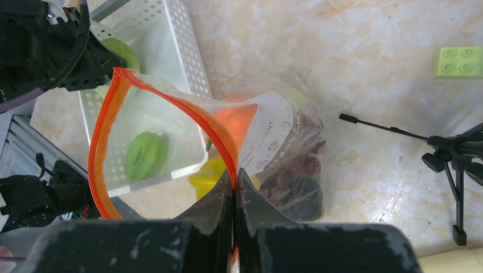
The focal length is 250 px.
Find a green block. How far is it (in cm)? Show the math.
Position in the image: (458, 62)
Endpoints: (458, 47), (458, 78)
Apparent size = 78 - 47 = 31 px
Physical size ≈ 3.4 cm
Depth = focal length × physical size / apparent size = 250 × 3.4 / 31 = 27.4 cm
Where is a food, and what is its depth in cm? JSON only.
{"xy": [116, 46], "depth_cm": 39.5}
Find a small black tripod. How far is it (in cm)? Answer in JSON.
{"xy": [458, 148], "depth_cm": 22.8}
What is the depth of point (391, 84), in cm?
31.2
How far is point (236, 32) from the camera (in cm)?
39.0
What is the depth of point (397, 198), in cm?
31.0
